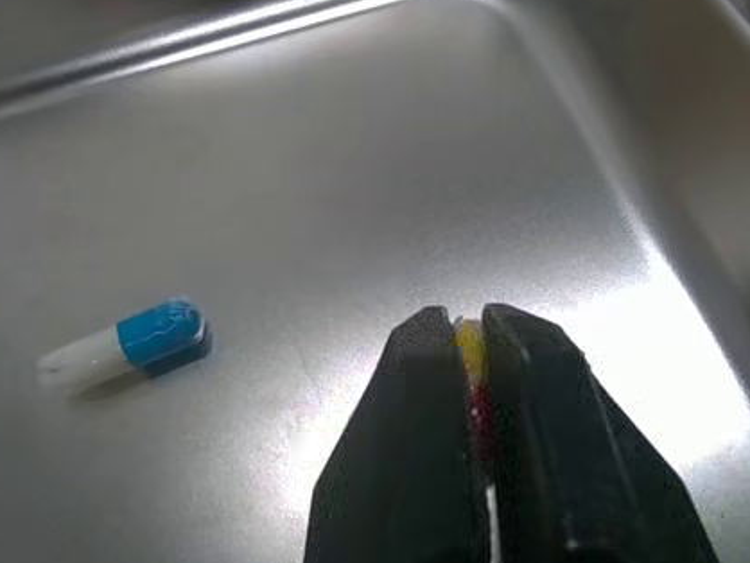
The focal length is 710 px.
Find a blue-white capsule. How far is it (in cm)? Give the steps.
Location: (160, 339)
Edge pixels: (45, 387), (205, 320)
Apparent size = √((205 − 45)² + (387 − 320)²) = 173 px
Physical size ≈ 2.7 cm
Distance from the camera = focal length × physical size ÷ apparent size = 710 × 2.7 ÷ 173 = 11.1 cm
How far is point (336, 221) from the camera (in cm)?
11.6
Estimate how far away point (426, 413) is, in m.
0.074
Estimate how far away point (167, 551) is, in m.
0.093
